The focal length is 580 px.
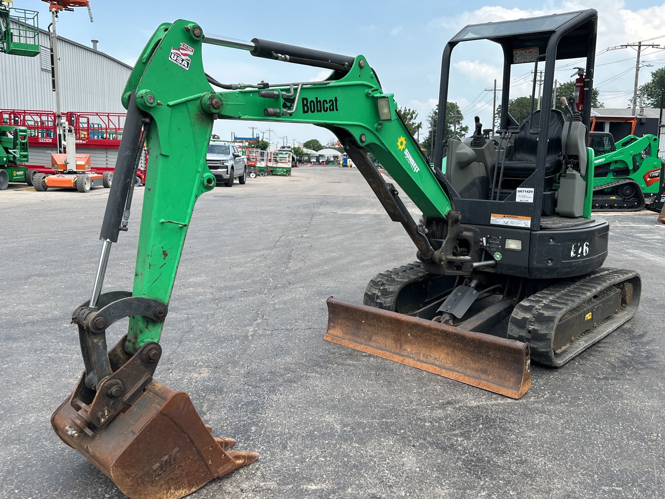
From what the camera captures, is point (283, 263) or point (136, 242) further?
point (136, 242)

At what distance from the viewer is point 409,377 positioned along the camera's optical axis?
14.9ft

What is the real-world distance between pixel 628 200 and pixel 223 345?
54.0 feet

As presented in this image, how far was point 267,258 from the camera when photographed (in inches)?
371

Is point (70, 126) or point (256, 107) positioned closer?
point (256, 107)

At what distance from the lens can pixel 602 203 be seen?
17927 millimetres

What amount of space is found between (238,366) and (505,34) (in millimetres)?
3670

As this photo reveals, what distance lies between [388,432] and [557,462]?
1.02 meters

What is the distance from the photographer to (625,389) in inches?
173

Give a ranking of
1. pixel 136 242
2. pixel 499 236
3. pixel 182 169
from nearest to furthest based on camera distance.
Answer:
pixel 182 169, pixel 499 236, pixel 136 242

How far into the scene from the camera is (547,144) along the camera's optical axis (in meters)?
5.23

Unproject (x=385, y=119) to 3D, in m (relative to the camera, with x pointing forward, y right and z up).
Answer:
(4.20, 0.39, 0.95)

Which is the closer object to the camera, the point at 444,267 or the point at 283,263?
the point at 444,267

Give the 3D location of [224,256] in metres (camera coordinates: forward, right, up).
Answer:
(9.54, -1.78, -0.11)

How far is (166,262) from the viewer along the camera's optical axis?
303 cm

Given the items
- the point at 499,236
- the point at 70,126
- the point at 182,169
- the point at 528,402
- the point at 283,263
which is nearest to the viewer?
the point at 182,169

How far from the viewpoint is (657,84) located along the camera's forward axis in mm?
76710

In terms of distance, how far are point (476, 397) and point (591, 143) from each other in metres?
15.4

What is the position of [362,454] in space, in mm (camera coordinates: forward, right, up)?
(3436, 177, -1215)

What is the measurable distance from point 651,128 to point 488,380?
20.4m

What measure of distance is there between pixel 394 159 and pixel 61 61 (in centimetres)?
3945

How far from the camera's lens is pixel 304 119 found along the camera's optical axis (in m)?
3.72

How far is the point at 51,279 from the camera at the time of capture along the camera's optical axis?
765 centimetres
